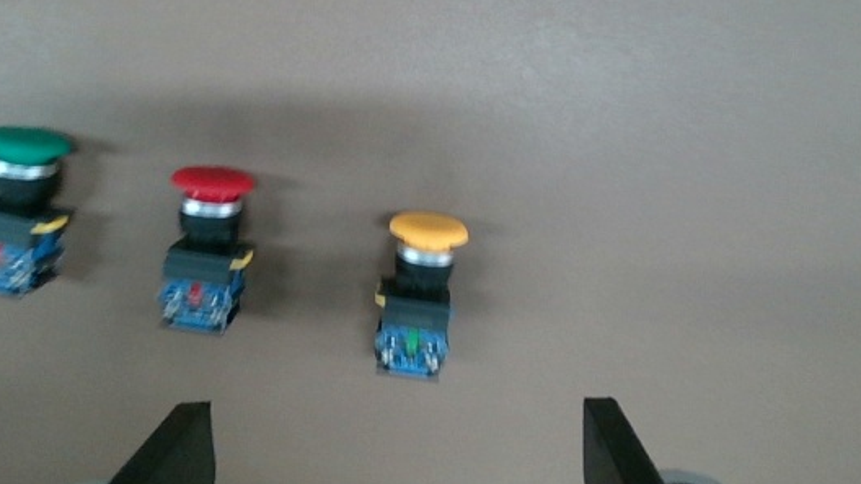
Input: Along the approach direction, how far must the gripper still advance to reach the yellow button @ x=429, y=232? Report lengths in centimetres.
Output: Approx. 15.0 cm.
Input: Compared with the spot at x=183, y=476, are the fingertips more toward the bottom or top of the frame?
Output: The fingertips are nearer the top of the frame than the spot at x=183, y=476.
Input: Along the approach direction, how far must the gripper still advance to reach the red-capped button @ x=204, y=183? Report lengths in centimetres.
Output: Approx. 14.6 cm.
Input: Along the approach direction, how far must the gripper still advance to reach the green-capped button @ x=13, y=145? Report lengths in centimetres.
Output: Approx. 14.1 cm.
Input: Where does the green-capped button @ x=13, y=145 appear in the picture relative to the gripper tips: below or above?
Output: The green-capped button @ x=13, y=145 appears above the gripper tips in the picture.
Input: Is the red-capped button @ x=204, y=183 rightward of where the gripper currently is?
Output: no
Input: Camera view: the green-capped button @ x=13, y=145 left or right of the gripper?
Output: I'd say left.
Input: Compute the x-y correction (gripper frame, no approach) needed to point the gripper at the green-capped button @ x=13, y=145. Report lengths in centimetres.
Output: It's 18.9 cm to the left and 6.1 cm up.
